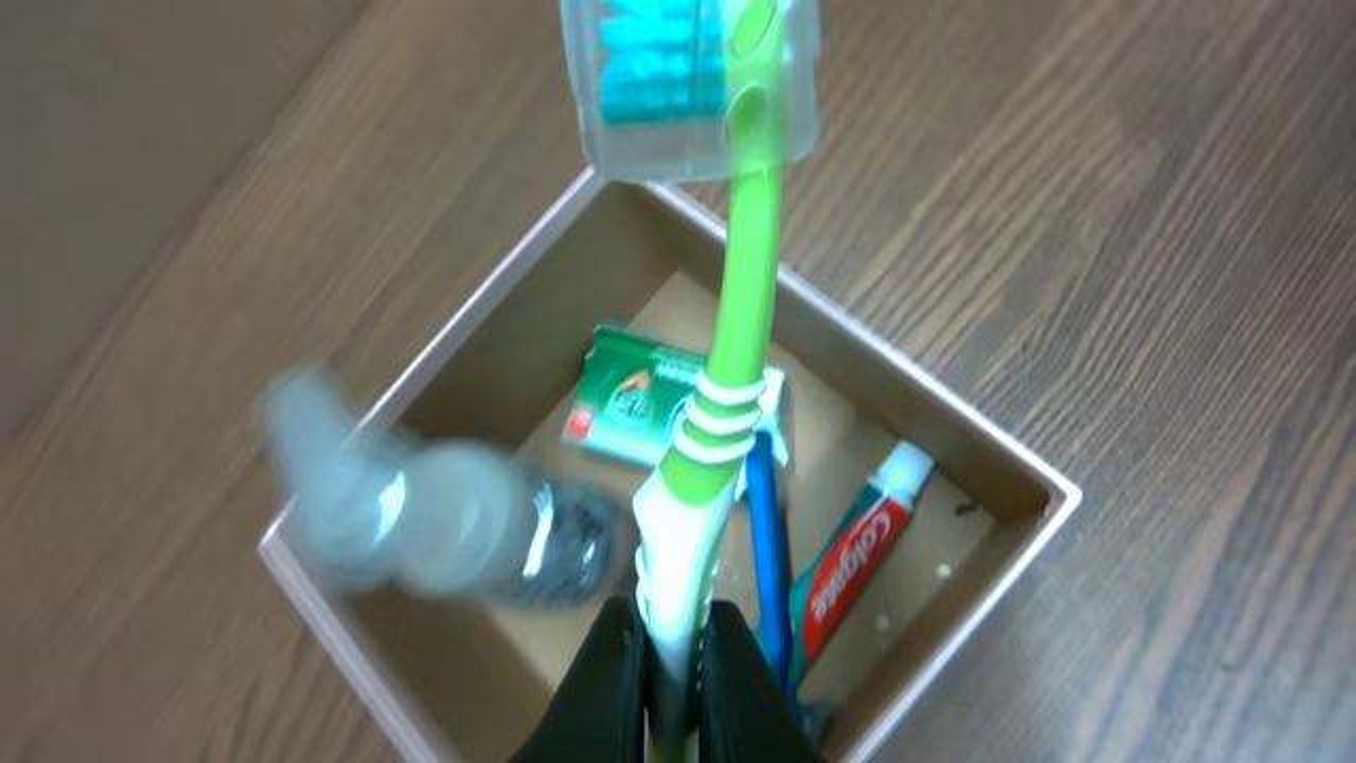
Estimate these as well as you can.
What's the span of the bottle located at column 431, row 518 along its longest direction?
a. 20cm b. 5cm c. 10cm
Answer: c.
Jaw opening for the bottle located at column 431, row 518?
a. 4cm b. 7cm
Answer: a.
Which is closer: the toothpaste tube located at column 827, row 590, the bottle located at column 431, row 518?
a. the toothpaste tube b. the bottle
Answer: b.
